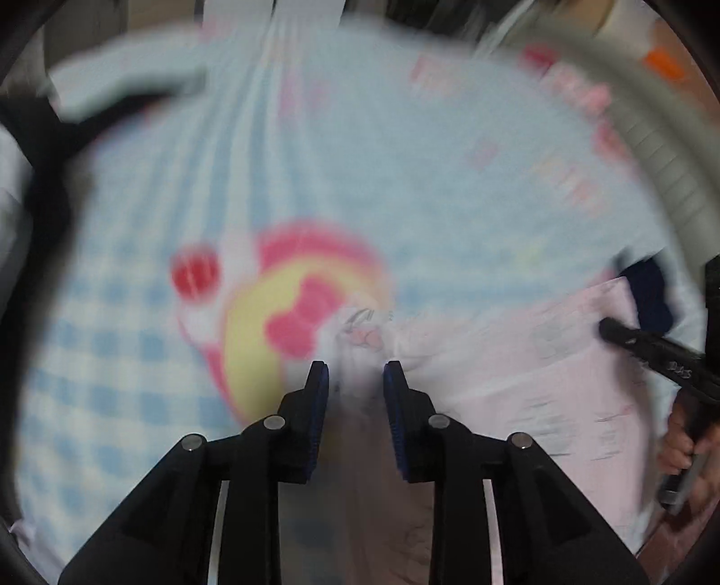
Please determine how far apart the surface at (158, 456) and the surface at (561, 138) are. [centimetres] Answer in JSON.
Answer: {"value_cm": 70.3}
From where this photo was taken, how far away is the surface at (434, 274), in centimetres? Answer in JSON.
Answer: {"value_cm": 16.2}
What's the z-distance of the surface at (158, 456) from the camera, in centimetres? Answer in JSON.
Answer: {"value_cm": 8.0}
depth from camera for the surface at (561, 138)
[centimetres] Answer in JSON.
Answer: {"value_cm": 37.3}
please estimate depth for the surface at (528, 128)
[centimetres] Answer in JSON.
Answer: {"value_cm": 38.0}
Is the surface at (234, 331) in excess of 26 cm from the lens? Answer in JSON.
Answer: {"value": false}
